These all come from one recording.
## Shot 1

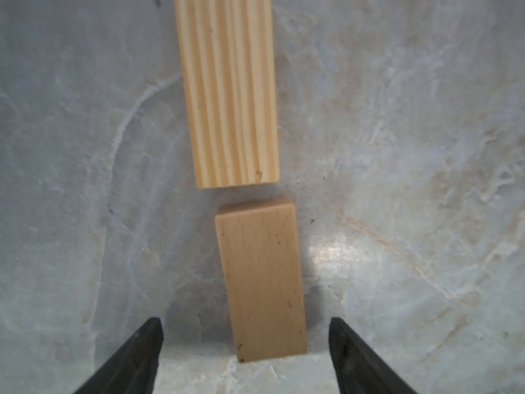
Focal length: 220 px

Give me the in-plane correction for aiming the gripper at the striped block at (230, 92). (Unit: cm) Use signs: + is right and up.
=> (-0.5, 8.5)
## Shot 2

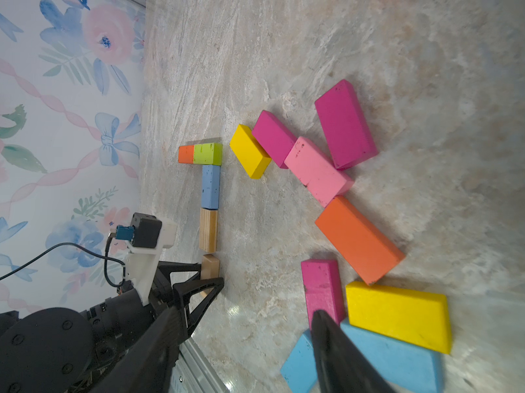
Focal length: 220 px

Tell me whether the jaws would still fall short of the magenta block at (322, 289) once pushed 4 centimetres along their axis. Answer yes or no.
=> yes
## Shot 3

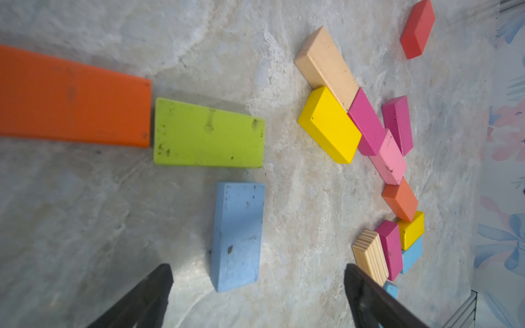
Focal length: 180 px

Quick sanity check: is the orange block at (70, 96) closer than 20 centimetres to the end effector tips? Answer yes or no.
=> yes
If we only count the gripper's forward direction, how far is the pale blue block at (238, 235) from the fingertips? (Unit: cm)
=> 1.8
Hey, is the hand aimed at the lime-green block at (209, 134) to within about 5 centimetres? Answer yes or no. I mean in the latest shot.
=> no
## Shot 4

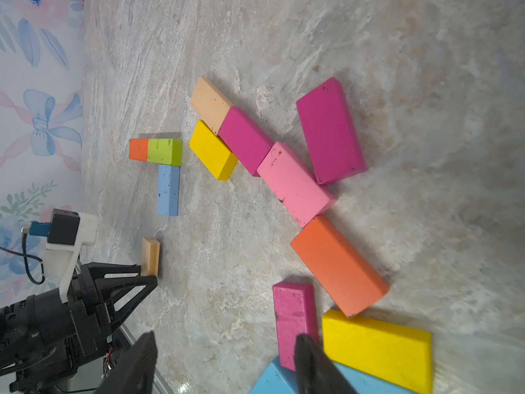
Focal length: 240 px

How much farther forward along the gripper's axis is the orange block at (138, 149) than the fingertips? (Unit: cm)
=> 28.7
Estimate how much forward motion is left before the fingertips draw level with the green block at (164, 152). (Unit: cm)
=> 23.9
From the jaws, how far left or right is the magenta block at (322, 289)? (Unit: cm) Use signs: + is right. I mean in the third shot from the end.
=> 6.2
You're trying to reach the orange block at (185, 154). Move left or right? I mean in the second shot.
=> left
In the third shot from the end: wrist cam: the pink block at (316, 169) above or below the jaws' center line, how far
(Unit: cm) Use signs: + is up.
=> 2.2
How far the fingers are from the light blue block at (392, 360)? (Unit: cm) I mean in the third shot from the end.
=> 12.2
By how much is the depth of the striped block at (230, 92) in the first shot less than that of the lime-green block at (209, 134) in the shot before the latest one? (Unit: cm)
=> 2.7
